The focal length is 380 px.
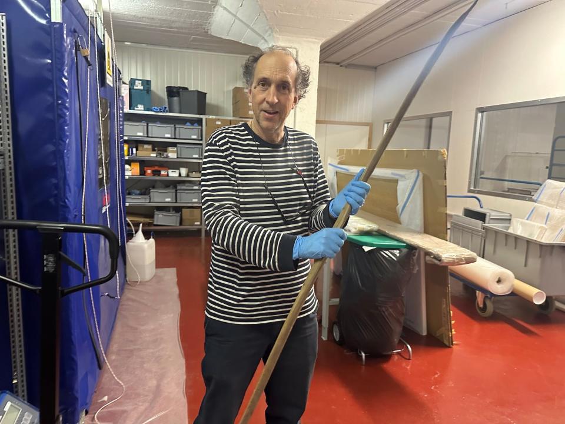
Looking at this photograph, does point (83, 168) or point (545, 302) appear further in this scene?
point (545, 302)

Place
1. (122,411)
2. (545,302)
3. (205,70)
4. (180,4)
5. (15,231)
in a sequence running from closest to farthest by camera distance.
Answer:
(15,231)
(122,411)
(545,302)
(180,4)
(205,70)

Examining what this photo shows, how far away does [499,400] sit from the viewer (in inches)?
83.5

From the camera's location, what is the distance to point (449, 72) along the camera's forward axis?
5145 millimetres

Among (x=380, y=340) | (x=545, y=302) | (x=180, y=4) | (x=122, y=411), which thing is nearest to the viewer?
(x=122, y=411)

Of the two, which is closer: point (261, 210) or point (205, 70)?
point (261, 210)

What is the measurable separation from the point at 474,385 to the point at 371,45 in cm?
492

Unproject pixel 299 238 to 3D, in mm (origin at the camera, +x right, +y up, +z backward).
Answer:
(44, -71, -1013)

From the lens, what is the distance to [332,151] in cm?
705

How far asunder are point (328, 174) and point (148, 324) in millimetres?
2044

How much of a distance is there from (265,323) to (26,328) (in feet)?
3.82

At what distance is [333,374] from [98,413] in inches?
51.0

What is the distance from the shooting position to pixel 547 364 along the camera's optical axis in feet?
8.23

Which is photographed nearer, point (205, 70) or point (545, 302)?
point (545, 302)

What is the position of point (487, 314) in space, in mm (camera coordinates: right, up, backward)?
(1689, -843, -3170)

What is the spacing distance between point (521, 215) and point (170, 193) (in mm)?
4378

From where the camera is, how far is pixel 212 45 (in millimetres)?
5641

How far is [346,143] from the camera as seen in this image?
281 inches

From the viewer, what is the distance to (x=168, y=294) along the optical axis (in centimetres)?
343

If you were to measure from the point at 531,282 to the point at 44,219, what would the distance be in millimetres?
3387

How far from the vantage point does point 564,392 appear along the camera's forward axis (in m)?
2.21

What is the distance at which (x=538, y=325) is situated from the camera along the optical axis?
3.08m

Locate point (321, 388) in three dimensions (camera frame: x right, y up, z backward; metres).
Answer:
(0.22, -1.00, -2.17)
